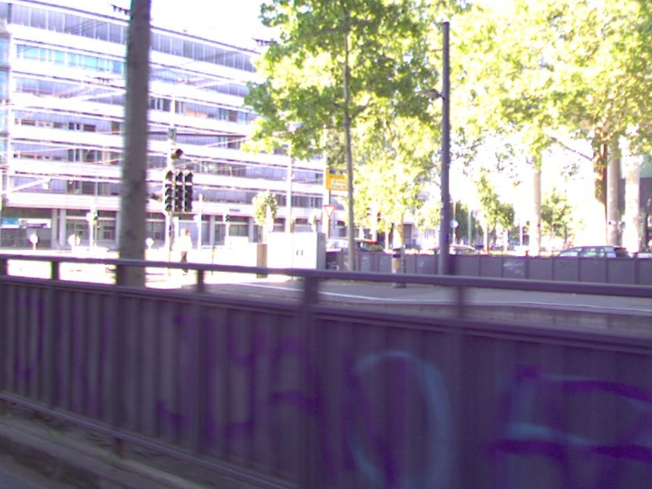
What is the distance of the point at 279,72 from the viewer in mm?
43165

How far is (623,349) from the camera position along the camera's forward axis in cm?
1036

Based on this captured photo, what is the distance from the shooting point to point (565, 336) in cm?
1199

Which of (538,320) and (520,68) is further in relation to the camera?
(520,68)

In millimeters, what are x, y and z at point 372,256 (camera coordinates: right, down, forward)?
(1380, 332, 22468)

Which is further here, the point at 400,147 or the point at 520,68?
the point at 400,147

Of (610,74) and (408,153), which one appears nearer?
(610,74)

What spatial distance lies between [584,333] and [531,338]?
1.43 meters

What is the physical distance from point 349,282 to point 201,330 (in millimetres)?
9861

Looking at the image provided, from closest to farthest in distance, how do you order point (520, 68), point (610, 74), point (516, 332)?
point (516, 332), point (610, 74), point (520, 68)

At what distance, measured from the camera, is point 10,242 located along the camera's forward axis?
3303 inches

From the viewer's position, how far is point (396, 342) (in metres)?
11.2

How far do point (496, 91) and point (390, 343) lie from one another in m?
24.4

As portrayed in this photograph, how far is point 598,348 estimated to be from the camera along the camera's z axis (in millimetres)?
10496

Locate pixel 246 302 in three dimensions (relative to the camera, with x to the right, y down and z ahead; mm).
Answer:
(-1793, 1297, 18625)

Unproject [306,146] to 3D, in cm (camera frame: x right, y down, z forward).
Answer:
(-56, -302, 2475)

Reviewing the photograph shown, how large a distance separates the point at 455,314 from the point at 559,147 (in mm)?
21144

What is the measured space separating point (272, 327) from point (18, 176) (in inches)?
2969

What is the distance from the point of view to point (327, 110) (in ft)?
69.7

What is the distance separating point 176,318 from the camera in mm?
14734

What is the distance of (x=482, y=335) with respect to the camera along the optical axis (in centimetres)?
1203

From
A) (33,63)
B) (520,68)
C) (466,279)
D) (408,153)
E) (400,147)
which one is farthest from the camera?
(33,63)

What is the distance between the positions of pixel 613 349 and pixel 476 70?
955 inches
